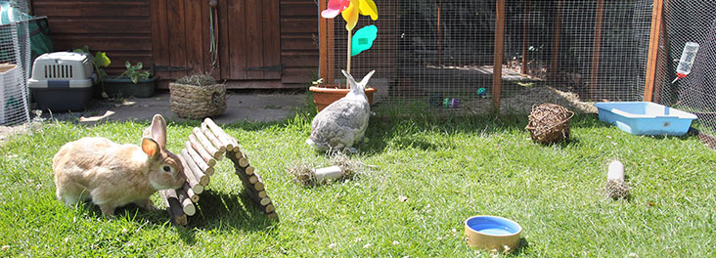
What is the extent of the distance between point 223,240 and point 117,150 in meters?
0.81

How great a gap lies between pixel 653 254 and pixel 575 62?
241 inches

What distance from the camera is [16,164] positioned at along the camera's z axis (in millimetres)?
3984

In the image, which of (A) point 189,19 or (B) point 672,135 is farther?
(A) point 189,19

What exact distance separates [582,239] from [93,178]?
2.76 metres

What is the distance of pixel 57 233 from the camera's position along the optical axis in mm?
2912

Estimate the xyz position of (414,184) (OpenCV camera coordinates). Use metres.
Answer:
(0.41, 0.40, 3.86)

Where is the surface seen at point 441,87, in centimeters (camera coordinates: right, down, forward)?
(128, -64, 814)

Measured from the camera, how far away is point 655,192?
3.73 metres

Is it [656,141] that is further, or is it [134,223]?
[656,141]

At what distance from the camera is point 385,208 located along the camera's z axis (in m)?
3.41

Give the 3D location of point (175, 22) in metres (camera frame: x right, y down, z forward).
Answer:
(-2.62, -1.52, 7.63)

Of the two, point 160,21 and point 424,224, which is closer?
point 424,224

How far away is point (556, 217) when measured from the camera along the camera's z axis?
129 inches

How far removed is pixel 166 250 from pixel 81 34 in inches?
236

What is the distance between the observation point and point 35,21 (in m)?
7.11

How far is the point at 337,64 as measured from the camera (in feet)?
20.5

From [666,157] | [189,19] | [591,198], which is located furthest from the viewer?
[189,19]

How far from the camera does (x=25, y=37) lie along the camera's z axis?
602 cm

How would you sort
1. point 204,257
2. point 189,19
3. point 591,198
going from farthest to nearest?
point 189,19 > point 591,198 > point 204,257

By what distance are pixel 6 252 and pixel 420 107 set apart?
405cm

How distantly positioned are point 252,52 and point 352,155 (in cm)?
381

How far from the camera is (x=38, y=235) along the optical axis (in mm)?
2910
